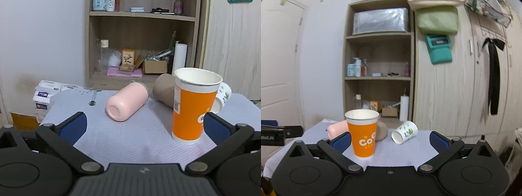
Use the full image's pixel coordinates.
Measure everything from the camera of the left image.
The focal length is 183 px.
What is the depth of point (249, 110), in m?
0.46
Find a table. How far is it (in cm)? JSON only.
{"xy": [131, 140], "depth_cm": 32.7}
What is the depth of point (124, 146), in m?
0.31
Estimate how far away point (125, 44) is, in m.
1.03
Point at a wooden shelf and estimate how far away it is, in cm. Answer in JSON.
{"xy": [143, 15], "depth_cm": 73.4}
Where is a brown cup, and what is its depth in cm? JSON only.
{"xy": [164, 90], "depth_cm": 44.3}
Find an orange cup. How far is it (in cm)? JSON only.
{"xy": [192, 108], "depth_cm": 29.1}
